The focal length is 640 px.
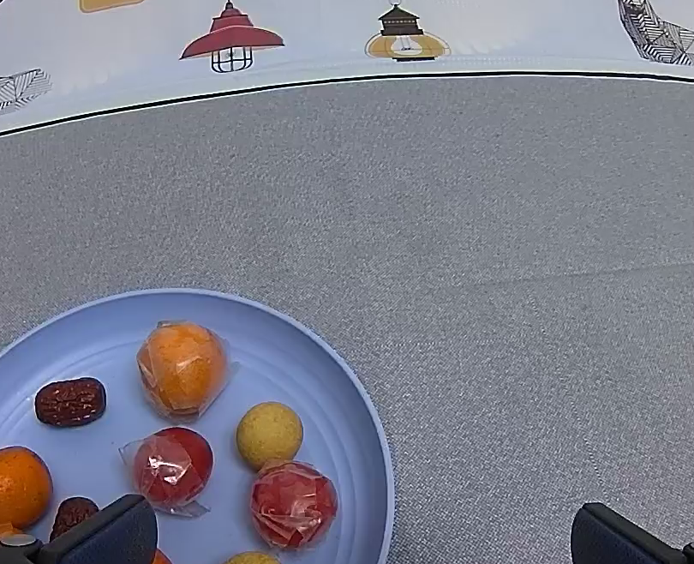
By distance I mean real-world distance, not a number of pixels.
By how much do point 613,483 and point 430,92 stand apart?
0.305 meters

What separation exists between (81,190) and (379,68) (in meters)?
0.233

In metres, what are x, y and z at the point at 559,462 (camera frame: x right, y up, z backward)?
(0.088, -0.073, -0.248)

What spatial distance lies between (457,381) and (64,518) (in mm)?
175

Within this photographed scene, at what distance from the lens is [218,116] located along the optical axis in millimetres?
429

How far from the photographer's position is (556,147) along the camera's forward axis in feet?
1.315

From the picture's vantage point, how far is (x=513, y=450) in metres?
0.253

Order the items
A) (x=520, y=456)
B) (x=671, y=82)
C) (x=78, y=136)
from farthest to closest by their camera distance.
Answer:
1. (x=671, y=82)
2. (x=78, y=136)
3. (x=520, y=456)

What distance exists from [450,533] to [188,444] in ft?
0.348

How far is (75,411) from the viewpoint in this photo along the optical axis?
0.255 m

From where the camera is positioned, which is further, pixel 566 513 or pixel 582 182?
pixel 582 182

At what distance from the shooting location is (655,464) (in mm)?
245

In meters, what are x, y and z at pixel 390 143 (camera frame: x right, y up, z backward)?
(0.027, 0.088, -0.401)

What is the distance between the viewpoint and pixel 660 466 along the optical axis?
9.60 inches

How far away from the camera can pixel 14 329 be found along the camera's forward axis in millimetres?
304

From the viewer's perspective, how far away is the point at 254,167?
38.7 centimetres

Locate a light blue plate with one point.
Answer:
(362,432)
